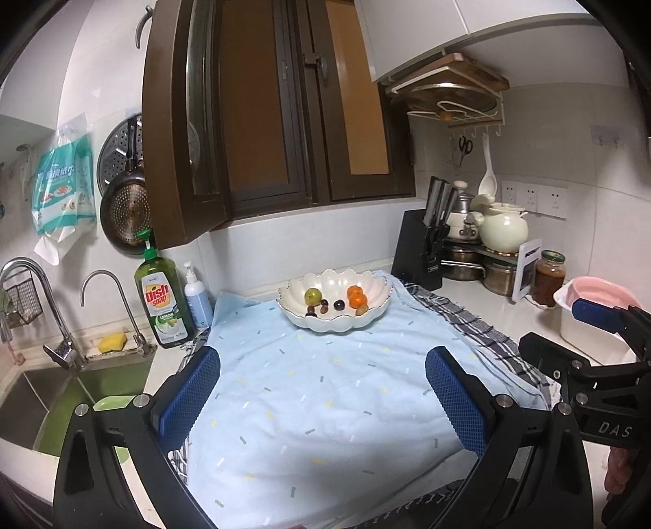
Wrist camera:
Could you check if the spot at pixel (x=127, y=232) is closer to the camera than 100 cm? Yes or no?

yes

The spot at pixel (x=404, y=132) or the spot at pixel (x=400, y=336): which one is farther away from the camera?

the spot at pixel (x=404, y=132)

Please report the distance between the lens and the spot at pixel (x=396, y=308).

62.8 cm

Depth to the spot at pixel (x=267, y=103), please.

68.4 cm

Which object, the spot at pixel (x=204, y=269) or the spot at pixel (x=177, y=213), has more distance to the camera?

the spot at pixel (x=204, y=269)

